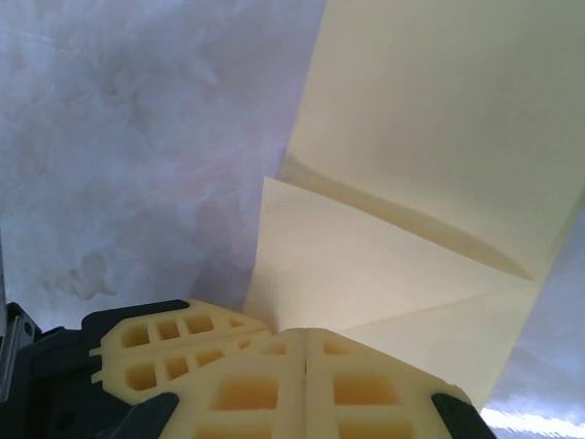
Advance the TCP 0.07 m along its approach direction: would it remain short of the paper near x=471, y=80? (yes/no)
No
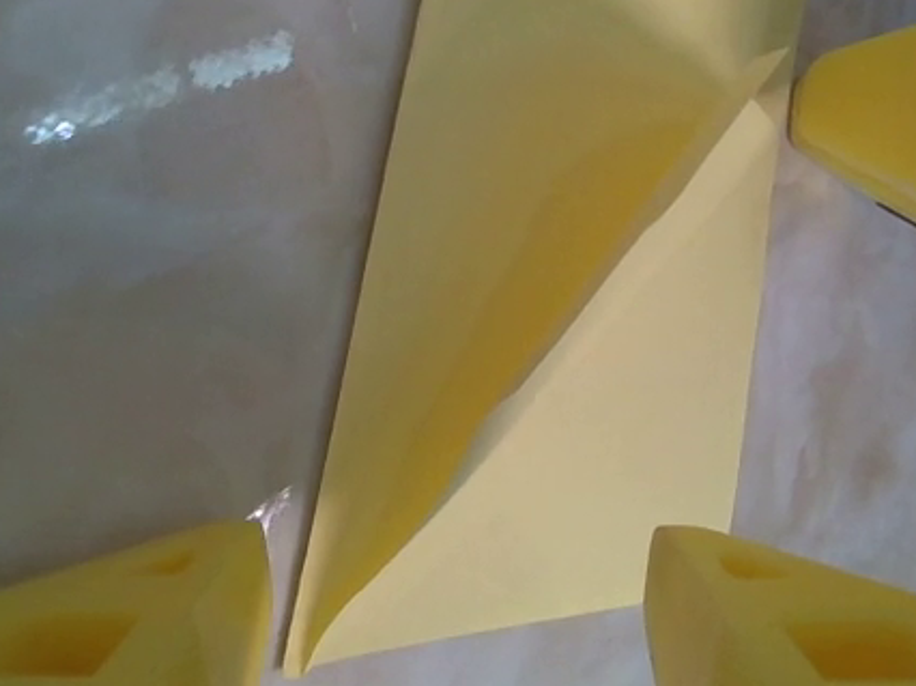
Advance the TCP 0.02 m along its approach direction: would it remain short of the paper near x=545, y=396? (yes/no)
Yes
